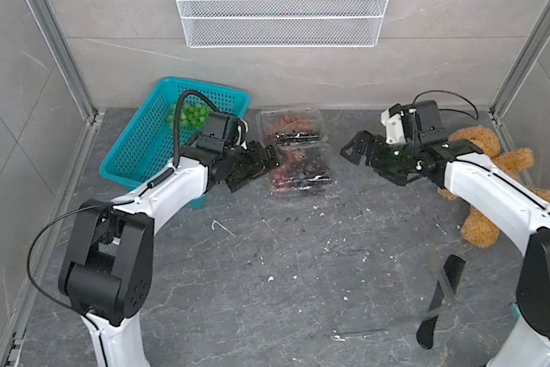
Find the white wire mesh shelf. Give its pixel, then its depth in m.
(211, 14), 0.955 m
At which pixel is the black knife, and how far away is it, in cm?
(453, 267), 94.7 cm
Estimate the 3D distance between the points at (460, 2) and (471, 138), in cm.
32.3
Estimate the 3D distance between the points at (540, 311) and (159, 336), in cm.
66.4
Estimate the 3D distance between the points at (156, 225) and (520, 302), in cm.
45.8
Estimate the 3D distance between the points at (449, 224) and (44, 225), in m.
0.973
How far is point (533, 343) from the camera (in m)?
0.547
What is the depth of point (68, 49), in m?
1.097
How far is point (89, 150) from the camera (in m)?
1.162
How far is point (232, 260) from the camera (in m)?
0.941
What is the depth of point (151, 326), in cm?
85.3
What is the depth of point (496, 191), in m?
0.572
